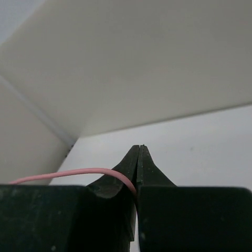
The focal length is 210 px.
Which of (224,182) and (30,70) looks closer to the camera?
(224,182)

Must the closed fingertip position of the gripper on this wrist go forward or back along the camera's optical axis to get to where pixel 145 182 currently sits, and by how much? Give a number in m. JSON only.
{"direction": "back", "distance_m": 0.066}

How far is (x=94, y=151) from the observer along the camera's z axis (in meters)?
0.834

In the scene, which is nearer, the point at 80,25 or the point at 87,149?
the point at 80,25

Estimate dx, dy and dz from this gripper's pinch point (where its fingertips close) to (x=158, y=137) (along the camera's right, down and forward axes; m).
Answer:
(0.101, 0.020, 0.536)

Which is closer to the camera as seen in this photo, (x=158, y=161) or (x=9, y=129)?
(x=158, y=161)

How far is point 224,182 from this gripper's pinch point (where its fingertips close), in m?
0.383

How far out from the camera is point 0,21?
69.8cm

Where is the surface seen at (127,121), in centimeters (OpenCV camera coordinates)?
(0.6, -1.9, 81.4)

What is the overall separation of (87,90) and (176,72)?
1.081 ft

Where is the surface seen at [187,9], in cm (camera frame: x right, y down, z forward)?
(14.2, -27.0, 46.0)

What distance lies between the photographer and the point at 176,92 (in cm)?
63.9

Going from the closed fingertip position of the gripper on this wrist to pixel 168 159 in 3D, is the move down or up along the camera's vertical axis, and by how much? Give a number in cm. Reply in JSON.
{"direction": "down", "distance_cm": 8.0}

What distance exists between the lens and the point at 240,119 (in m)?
0.550

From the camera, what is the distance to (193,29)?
1.595ft

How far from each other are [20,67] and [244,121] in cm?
78.2

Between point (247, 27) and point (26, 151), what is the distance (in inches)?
34.10

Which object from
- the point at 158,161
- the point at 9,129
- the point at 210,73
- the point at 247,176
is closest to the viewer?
the point at 247,176

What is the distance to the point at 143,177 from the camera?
0.287 feet

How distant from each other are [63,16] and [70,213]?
2.135 feet

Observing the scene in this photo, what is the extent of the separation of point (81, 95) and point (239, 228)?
0.795 m

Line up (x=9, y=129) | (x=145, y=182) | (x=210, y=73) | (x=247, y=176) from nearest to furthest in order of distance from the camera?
(x=145, y=182) < (x=247, y=176) < (x=210, y=73) < (x=9, y=129)

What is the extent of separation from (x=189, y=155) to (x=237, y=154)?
0.126 m

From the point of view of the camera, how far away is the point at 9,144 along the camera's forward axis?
2.701 ft

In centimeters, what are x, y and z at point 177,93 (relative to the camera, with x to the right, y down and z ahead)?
(16.3, -10.2, 64.1)

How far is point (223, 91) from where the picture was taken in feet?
1.902

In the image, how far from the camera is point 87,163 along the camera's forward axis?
805mm
